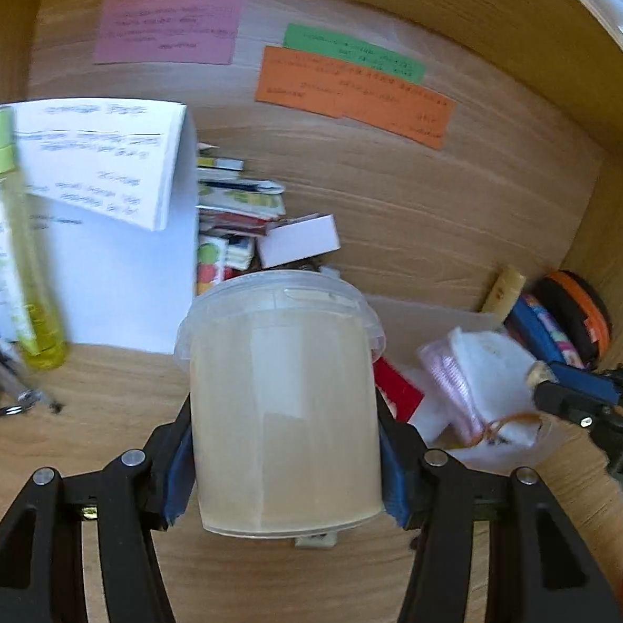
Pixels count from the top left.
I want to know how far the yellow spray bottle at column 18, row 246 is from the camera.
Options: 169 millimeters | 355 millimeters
169 millimeters
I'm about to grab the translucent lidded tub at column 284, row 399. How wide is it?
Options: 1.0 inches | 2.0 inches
2.0 inches
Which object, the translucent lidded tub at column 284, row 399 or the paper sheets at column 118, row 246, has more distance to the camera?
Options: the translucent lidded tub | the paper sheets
the paper sheets
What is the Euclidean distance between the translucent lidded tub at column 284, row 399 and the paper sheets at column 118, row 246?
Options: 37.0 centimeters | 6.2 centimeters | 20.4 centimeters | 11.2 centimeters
20.4 centimeters
